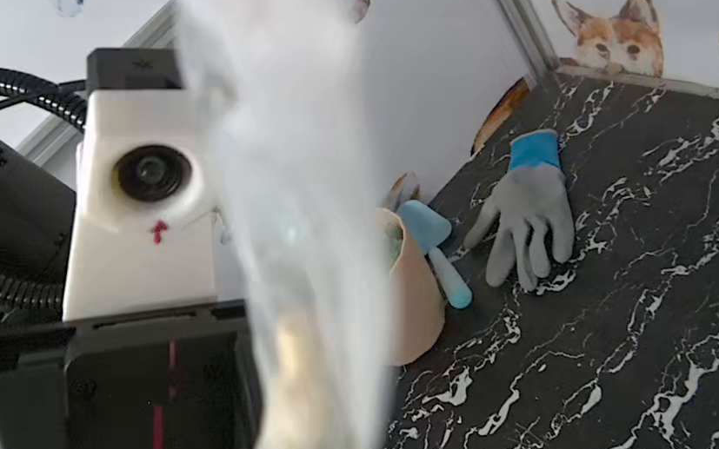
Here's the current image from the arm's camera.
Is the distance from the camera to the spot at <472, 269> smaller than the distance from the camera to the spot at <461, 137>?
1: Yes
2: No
1
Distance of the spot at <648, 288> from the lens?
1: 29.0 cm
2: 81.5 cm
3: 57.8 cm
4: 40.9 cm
3
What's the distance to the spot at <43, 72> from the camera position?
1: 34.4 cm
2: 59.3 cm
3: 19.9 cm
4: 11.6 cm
2
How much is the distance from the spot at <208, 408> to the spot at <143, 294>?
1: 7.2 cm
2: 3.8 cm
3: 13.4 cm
2
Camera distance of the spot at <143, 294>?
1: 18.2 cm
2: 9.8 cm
1
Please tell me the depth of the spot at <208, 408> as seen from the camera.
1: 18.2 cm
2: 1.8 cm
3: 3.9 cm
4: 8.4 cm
1
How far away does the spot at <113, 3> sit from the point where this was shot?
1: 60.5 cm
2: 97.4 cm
1
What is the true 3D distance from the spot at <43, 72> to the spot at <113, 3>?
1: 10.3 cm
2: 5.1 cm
1
